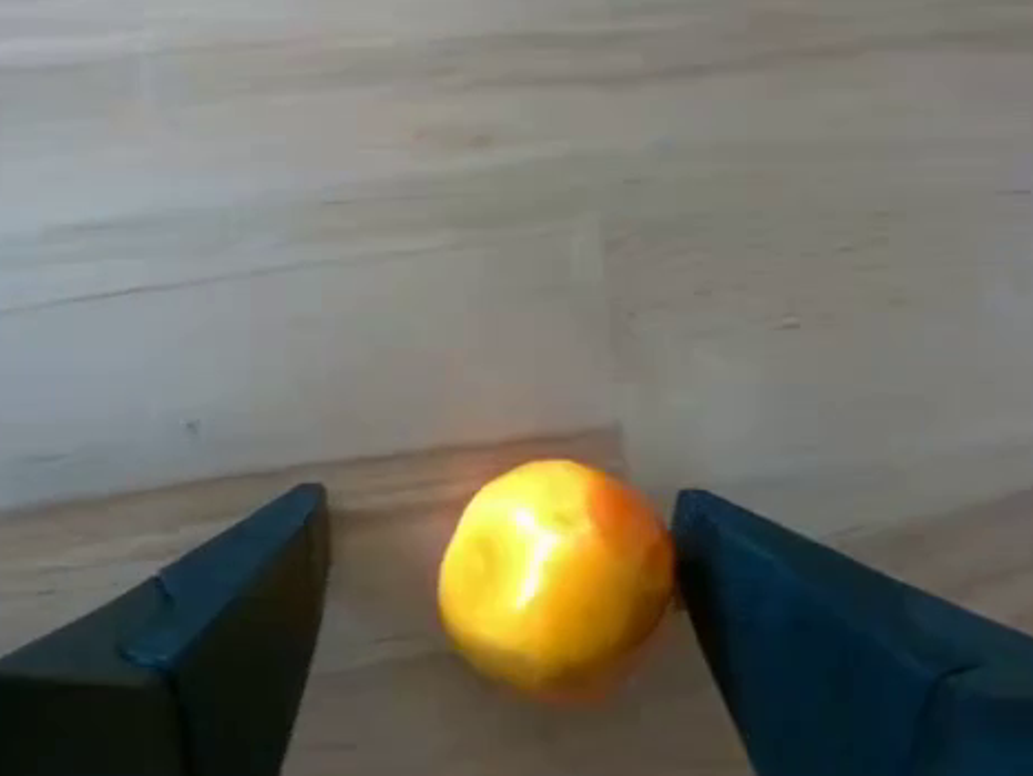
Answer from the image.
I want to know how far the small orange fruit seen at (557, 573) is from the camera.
Somewhere near 8.9 cm.
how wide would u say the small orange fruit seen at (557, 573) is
I'd put it at 2.8 cm.
